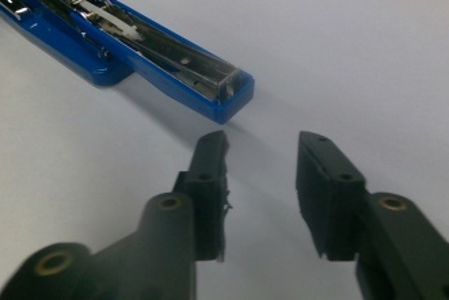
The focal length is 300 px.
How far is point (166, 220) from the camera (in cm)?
6.5
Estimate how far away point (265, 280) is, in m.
0.12
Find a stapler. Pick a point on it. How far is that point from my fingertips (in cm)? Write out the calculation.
Where the fingertips would meet: at (258, 154), depth ~ 11.2 cm
Stapler: at (109, 42), depth ~ 15.4 cm
Forward = object depth - fingertip depth = 15.4 - 11.2 = 4.2 cm
Right of the fingertips ~ -7.5 cm
Down from the fingertips ~ -5.6 cm
Distance = sqrt(forward**2 + right**2 + down**2) = sqrt(4.2**2 + (-7.5)**2 + (-5.6)**2) = 10.3 cm
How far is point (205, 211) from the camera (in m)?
0.07
